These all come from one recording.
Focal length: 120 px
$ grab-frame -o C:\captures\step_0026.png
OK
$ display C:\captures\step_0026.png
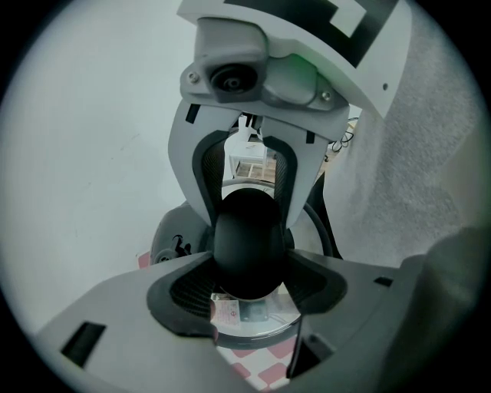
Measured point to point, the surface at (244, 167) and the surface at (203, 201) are 1660 millimetres apart.
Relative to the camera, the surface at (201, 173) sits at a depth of 97 millimetres.
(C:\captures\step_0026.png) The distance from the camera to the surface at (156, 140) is 362 millimetres.
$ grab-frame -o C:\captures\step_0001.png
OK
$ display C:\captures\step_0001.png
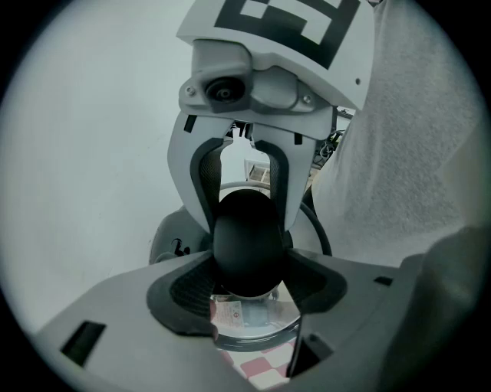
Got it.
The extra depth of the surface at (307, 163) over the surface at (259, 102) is 32 millimetres.
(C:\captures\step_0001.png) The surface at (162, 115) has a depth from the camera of 334 millimetres.
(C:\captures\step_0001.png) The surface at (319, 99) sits 68 millimetres from the camera.
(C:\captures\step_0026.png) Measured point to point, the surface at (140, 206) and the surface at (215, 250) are 445 millimetres apart.
